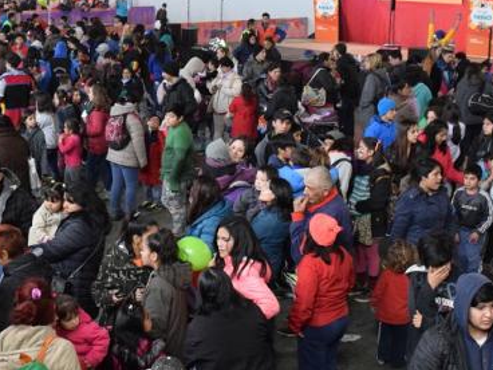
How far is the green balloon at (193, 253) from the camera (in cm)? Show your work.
Edges: (177, 253), (214, 253)
Physical size ~ 19.2 cm
Apparent size = 214 - 177 = 37 px
Focal length ~ 820 px
Distance from the camera = focal length * physical size / apparent size = 820 * 19.2 / 37 = 425.5 cm
